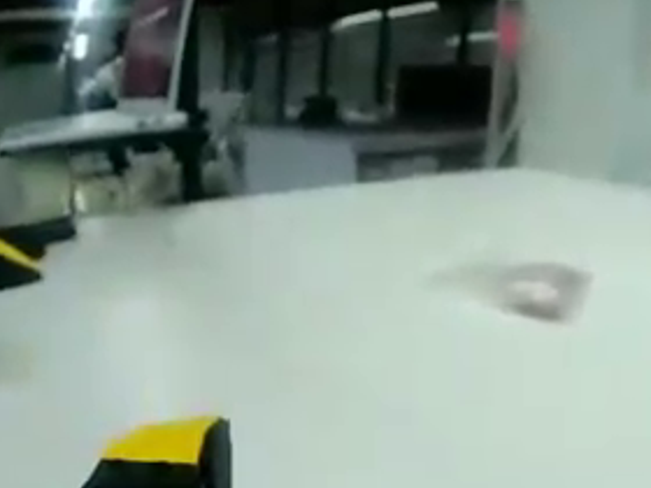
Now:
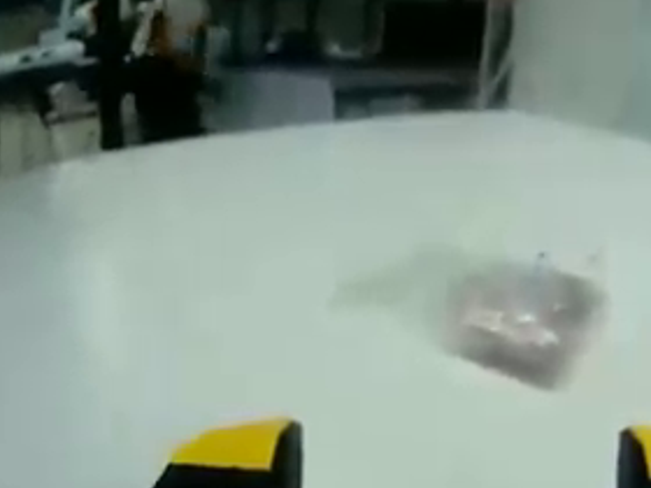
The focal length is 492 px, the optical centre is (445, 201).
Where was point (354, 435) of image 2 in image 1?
[455, 346]
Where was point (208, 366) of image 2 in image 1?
[358, 322]
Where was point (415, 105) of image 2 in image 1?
[432, 166]
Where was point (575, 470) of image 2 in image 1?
[575, 357]
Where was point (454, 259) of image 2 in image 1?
[493, 268]
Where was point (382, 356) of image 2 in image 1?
[461, 314]
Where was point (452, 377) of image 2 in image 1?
[503, 322]
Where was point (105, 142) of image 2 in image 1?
[185, 196]
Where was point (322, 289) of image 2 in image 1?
[413, 285]
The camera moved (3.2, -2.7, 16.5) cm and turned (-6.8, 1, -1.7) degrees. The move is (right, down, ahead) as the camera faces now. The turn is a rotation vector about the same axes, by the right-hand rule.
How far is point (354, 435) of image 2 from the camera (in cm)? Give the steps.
In image 1: (455, 346)
Lens distortion: too large to triangulate
Depth: about 16.2 cm
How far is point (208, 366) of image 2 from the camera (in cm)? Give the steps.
In image 1: (358, 322)
Lens distortion: too large to triangulate
Depth: about 18.7 cm
